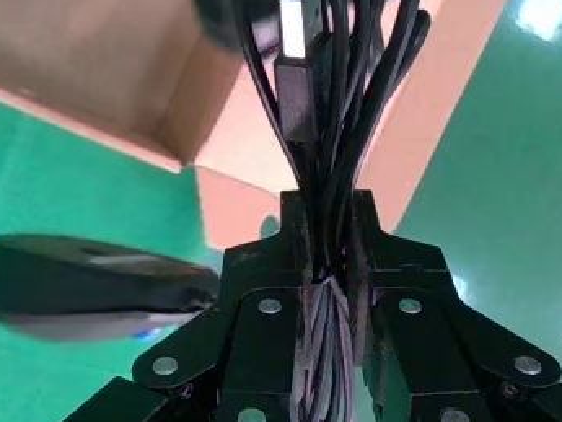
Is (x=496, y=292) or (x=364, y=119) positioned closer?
(x=364, y=119)

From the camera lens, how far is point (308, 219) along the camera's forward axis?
144 millimetres

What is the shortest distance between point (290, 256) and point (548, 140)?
575mm

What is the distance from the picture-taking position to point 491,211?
0.642 m

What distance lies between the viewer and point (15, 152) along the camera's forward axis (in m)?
0.430

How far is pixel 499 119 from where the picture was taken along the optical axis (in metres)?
0.613

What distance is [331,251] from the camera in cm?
14.8

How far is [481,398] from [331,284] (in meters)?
0.058

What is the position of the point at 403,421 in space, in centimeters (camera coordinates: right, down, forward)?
(1.7, 2.9, 9.6)

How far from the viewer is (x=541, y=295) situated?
2.349 feet

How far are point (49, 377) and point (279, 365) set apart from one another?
0.425 metres

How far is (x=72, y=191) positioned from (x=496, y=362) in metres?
0.390

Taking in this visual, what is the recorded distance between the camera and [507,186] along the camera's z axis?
0.644 metres

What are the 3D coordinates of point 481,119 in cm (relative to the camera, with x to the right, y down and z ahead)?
(17.0, -7.7, 60.2)

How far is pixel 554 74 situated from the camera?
62.7 centimetres

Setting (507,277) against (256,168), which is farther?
(507,277)

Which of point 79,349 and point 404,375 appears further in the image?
point 79,349
